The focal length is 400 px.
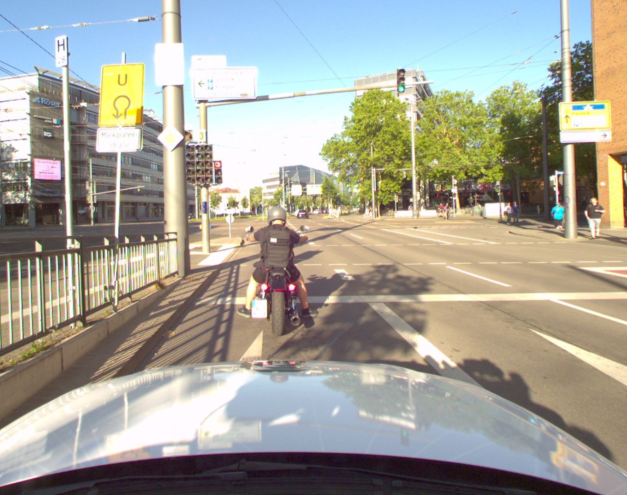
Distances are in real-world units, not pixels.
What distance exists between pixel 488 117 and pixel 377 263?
214 feet

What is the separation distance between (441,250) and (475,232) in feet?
35.1

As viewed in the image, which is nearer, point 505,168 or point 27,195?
point 505,168

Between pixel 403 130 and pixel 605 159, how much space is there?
39573 millimetres

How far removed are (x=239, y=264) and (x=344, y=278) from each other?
3.53 m

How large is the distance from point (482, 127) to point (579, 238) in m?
51.2

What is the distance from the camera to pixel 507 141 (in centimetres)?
4832

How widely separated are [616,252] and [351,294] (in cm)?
1141

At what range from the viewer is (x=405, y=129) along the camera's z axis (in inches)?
2387

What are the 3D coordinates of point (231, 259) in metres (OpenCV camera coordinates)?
(-2.58, 0.35, 12.23)

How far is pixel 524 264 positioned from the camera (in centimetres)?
1135

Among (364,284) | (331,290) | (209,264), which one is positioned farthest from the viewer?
(209,264)

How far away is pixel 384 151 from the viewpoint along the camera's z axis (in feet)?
199

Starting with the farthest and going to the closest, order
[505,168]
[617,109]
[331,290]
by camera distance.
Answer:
1. [505,168]
2. [617,109]
3. [331,290]

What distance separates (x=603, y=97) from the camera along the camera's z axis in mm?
22398

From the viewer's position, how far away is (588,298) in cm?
730

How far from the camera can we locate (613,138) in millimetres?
19164

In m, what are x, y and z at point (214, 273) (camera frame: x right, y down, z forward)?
(-2.37, 0.58, 9.30)

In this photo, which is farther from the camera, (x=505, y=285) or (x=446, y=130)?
(x=446, y=130)

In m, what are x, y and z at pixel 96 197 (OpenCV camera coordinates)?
(-40.74, -9.07, 70.37)

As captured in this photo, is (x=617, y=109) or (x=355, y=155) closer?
(x=617, y=109)

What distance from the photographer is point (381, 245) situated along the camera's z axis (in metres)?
17.0

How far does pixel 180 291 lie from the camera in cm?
681
